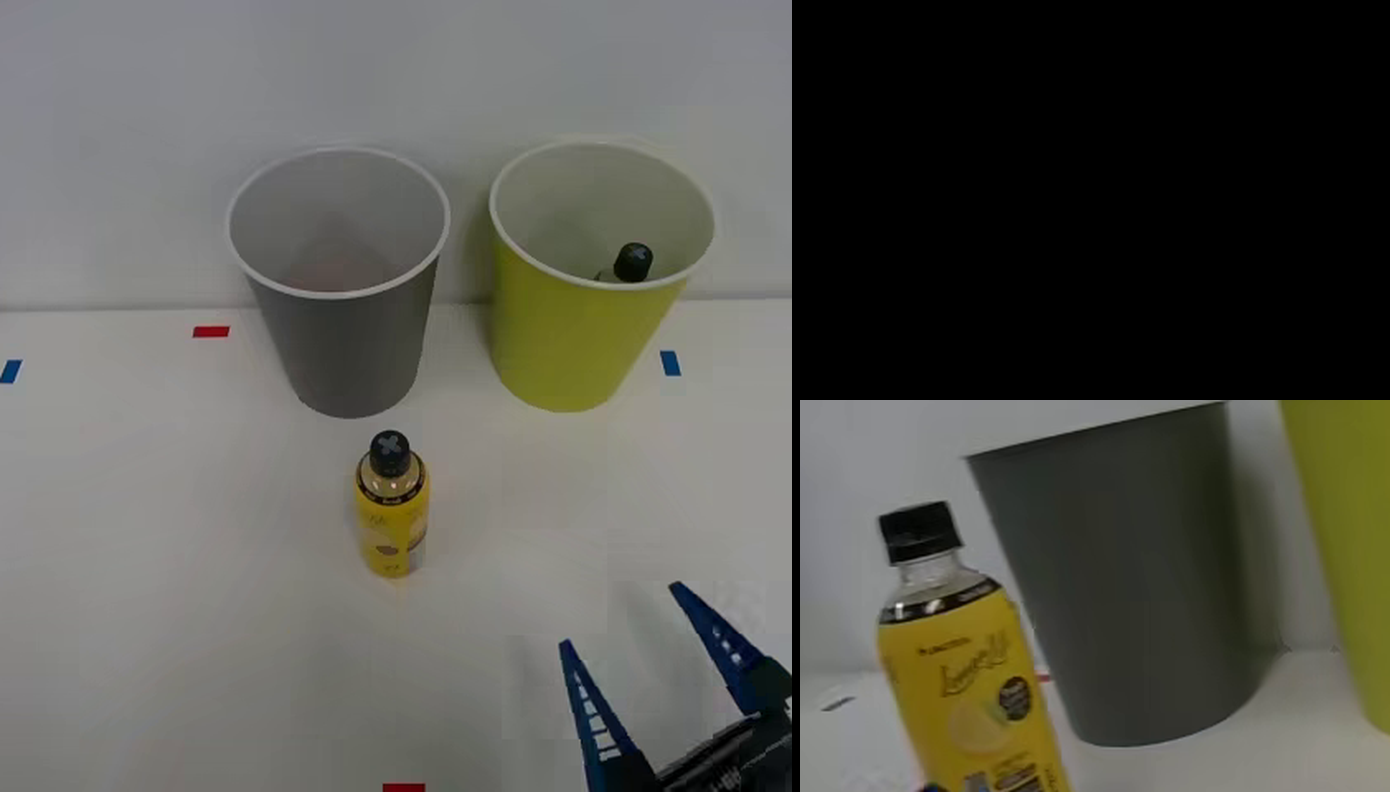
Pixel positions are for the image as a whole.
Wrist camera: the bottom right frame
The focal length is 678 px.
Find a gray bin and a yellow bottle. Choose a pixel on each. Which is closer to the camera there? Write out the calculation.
Gray bin: pixel (1122, 567), depth ≈ 44.9 cm
Yellow bottle: pixel (979, 749), depth ≈ 28.9 cm
Compare the depths: 28.9 < 44.9
Answer: yellow bottle
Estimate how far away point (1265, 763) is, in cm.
43.8
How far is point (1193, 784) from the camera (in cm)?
43.0
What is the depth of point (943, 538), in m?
0.288
